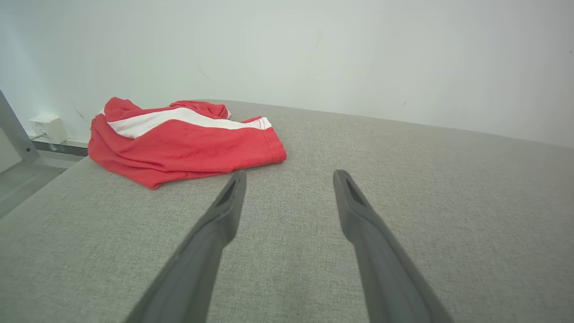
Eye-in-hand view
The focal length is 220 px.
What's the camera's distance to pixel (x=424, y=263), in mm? It's about 187 mm away.
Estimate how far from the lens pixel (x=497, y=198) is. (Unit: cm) Pixel (x=497, y=198) sits about 25.4 cm away.
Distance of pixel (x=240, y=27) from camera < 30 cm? no
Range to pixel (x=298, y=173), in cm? Close to 26.2 cm.
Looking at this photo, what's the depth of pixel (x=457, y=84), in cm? Somewhere near 56.4 cm.
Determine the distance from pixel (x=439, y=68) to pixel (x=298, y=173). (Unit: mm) 548 mm or so.
